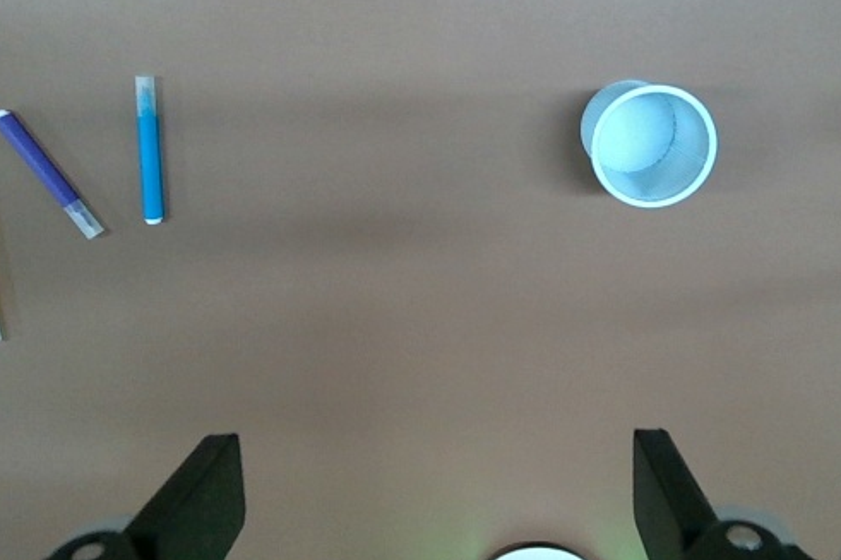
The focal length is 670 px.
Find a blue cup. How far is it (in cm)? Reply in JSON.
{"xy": [646, 134], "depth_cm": 56.6}
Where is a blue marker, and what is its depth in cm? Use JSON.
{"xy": [7, 122], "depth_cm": 56.9}
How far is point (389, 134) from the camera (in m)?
0.576
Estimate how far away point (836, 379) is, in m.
0.636
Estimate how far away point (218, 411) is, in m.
0.662
